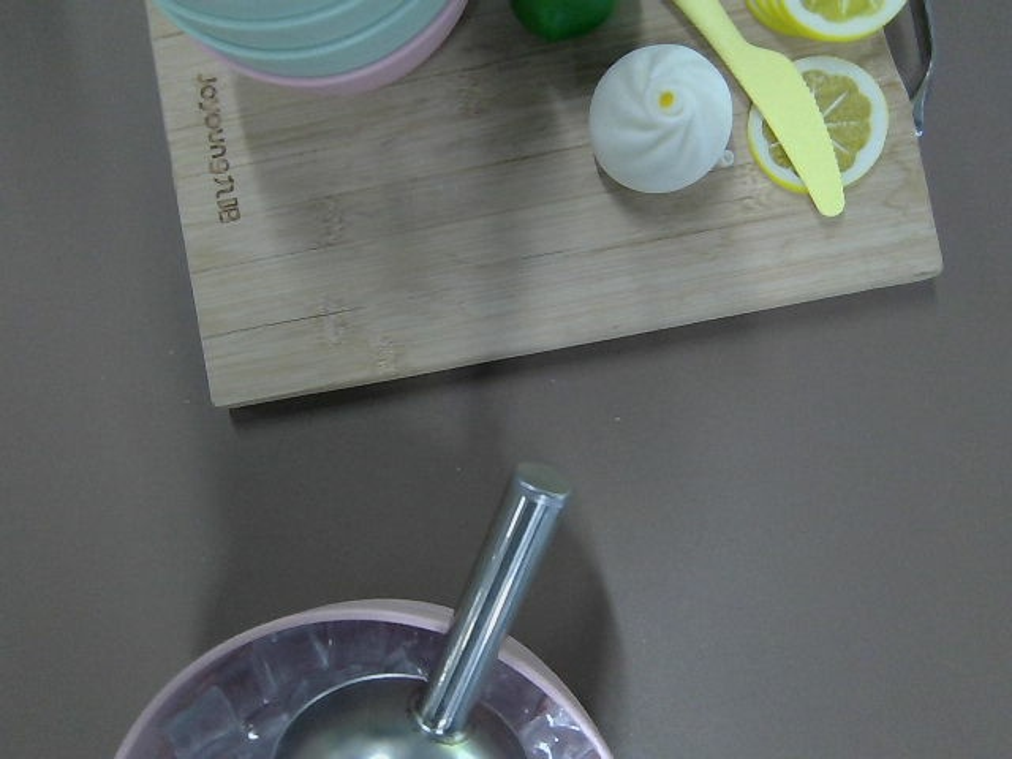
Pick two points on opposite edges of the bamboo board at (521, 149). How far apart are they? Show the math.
True span ≈ 32.7 cm
Opposite edges: (179, 208), (902, 85)
Span in pixels = √((902 - 179)² + (208 - 85)²) = 733 px
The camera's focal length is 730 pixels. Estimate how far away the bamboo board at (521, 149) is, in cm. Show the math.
Depth = focal length · true span / span in pixels = 730 · 32.7 / 733 = 32.6 cm
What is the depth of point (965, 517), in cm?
32.4
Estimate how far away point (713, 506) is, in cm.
33.4
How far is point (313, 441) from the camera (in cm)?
34.9
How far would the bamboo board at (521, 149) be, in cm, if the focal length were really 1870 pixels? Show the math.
Depth = focal length · true span / span in pixels = 1870 · 32.7 / 733 = 83.4 cm
